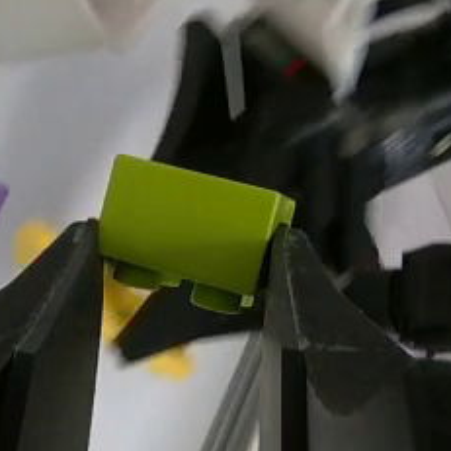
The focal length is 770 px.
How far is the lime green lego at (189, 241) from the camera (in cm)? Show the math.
Real size ≈ 2.0 cm
Edges: (180, 281), (206, 175)
Size in the image = √((206 − 180)² + (281 − 175)²) = 109 px
Depth = focal length × real size / size in the image = 770 × 2.0 / 109 = 14.1 cm
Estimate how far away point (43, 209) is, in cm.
45.3
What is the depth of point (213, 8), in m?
0.632
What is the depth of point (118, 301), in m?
0.298
